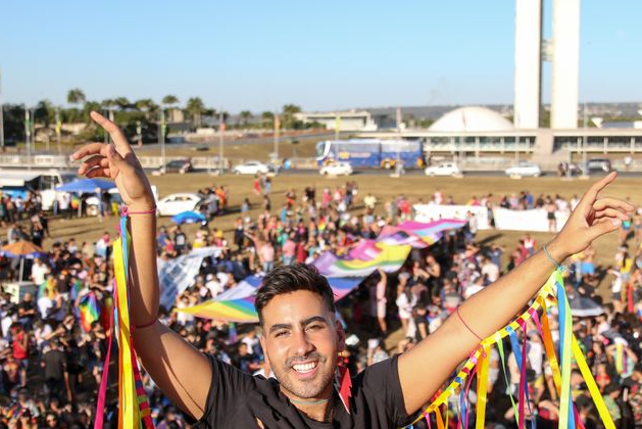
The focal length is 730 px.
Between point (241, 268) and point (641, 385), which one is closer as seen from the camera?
point (641, 385)

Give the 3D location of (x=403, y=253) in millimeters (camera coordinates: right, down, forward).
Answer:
(1607, 763, 14113)

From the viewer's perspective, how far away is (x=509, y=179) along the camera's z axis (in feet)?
140

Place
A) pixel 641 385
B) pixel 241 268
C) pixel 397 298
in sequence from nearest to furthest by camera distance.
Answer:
pixel 641 385
pixel 397 298
pixel 241 268

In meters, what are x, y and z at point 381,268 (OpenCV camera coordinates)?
(1.11, 0.99, 13.45)

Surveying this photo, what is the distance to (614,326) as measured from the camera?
1055 cm

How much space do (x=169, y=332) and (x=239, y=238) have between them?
20394 mm

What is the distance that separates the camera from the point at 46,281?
1496 cm

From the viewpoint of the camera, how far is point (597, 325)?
10.5 meters

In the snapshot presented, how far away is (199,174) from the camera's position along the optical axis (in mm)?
50666

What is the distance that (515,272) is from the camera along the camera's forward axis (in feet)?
7.69

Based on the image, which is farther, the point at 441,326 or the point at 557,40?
the point at 557,40

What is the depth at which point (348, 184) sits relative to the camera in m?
33.0

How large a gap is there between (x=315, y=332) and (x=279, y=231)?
18547mm

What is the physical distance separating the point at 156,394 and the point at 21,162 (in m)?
53.0

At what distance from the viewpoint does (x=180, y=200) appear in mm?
30399

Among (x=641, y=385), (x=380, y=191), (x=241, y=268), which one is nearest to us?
(x=641, y=385)

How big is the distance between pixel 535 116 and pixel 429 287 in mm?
63046

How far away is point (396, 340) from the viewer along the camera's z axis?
13.2 m

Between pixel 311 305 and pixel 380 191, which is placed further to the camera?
pixel 380 191

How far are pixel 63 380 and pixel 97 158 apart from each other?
28.4 ft

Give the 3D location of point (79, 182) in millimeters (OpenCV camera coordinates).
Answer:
(-8643, -1150, 25967)

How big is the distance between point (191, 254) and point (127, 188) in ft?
43.5
